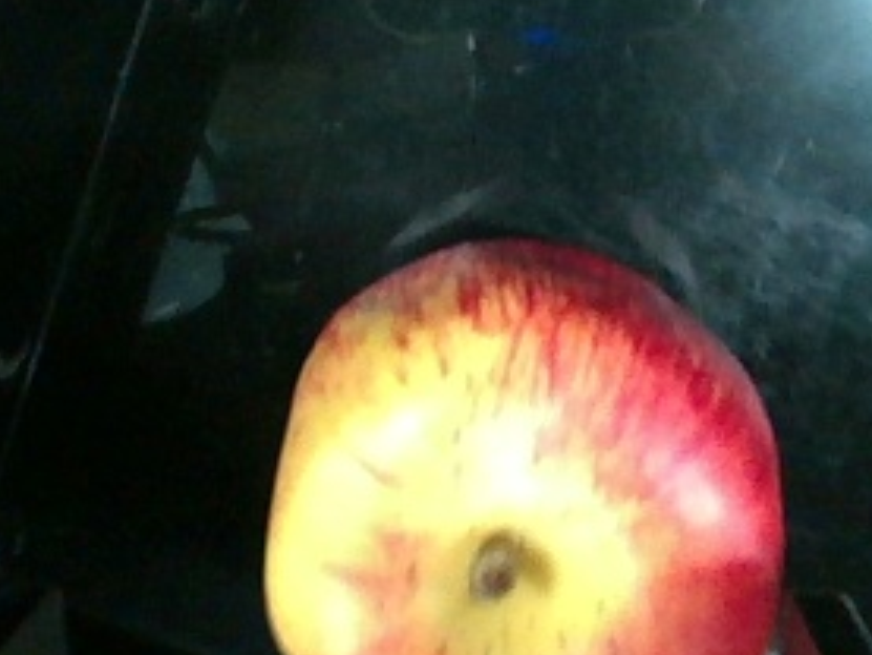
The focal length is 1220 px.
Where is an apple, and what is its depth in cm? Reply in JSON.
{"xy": [530, 518], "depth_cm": 14.2}
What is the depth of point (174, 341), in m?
0.211
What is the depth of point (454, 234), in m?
0.206
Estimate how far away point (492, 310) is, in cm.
14.8
